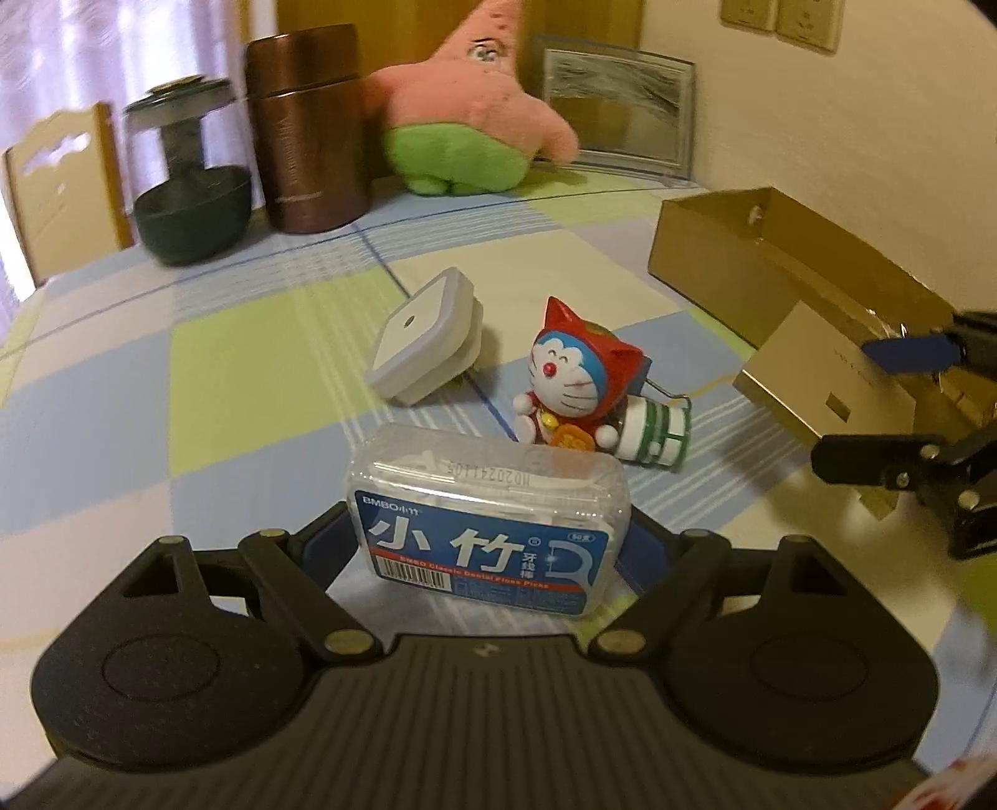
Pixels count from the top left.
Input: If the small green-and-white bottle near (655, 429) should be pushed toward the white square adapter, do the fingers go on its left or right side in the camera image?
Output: Right.
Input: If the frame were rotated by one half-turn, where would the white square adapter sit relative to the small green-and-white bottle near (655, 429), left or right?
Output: Right.
